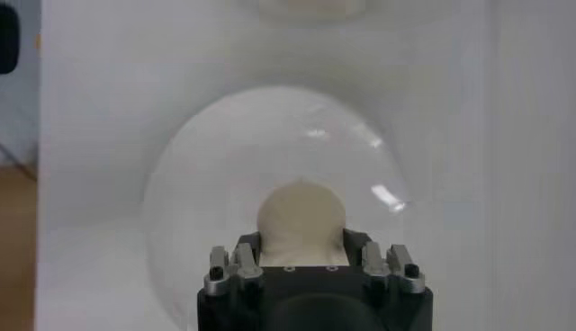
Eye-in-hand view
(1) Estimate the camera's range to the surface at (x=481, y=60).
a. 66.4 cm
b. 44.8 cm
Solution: b
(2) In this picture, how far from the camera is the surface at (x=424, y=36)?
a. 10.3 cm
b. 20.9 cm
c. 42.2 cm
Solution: c
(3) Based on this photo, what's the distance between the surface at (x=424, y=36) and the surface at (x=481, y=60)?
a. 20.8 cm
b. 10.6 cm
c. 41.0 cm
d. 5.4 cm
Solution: b
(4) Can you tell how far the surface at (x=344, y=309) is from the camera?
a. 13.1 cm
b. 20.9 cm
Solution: a
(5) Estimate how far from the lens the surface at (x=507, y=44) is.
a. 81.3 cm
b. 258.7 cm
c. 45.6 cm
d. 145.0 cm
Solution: c
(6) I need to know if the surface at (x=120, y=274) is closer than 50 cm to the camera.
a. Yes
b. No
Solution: a
